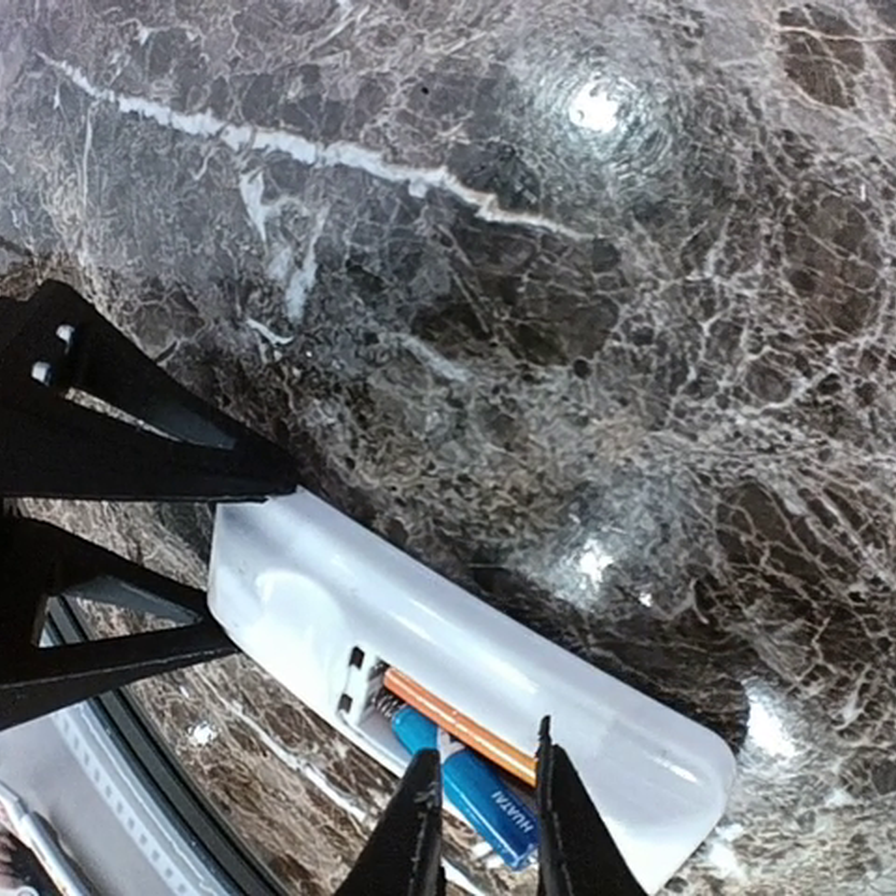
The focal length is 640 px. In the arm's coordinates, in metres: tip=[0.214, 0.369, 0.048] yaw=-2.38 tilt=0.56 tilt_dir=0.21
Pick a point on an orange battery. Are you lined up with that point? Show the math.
Orange battery: at (398, 682)
Where the gripper would land: (536, 719)
Offset right in the picture ≈ -0.030 m
Offset up in the picture ≈ 0.000 m
Picture right, in the arm's axes = (cos(yaw), sin(yaw)) = (cos(-2.38), sin(-2.38)) = (-0.724, -0.690)
Picture up, in the arm's axes = (-sin(yaw), cos(yaw)) = (0.690, -0.724)
Move = offset right × picture right + offset up × picture up = -0.030 × (-0.724, -0.690) + 0.000 × (0.690, -0.724) = (0.022, 0.021) m
New position = tip + move = (0.214, 0.369) + (0.022, 0.021) = (0.236, 0.390) m
Length of the move = √(0.022² + 0.021²) = 0.030 m
Lined up (within 0.02 m)? 0.030 ≥ 0.02, so no
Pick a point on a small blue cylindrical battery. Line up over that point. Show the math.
Small blue cylindrical battery: at (486, 801)
Where the gripper would land: (536, 719)
Offset right in the picture ≈ 0.008 m (measured parallel to the ground, though from here the point appears left of the landing spot)
Offset up in the picture ≈ 0.009 m (measured parallel to the ground, though from here the point appears below the landing spot)
Picture right, in the arm's axes = (cos(yaw), sin(yaw)) = (cos(-2.38), sin(-2.38)) = (-0.724, -0.690)
Picture up, in the arm's axes = (-sin(yaw), cos(yaw)) = (0.690, -0.724)
Move = offset right × picture right + offset up × picture up = 0.008 × (-0.724, -0.690) + 0.009 × (0.690, -0.724) = (0.000, -0.012) m
New position = tip + move = (0.214, 0.369) + (0.000, -0.012) = (0.214, 0.357) m
Length of the move = √(0.000² + (-0.012)²) = 0.012 m
Already lined up (within 0.02 m)? 0.012 < 0.02, so yes
